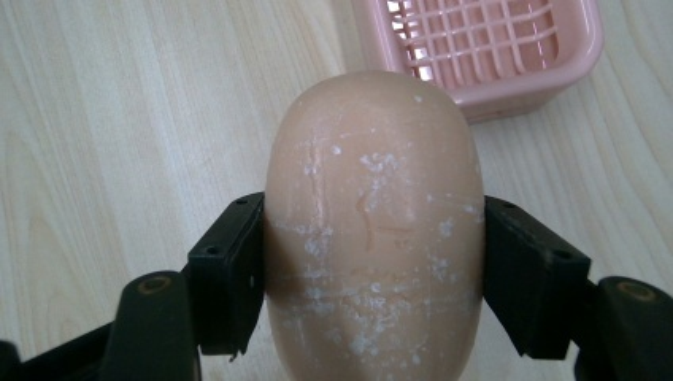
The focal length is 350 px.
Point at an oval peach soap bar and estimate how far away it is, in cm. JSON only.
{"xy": [375, 202], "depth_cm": 7.0}
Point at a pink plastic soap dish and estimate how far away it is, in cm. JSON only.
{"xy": [503, 51], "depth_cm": 13.8}
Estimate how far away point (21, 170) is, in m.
0.167
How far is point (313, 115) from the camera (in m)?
0.074
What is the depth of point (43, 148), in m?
0.167
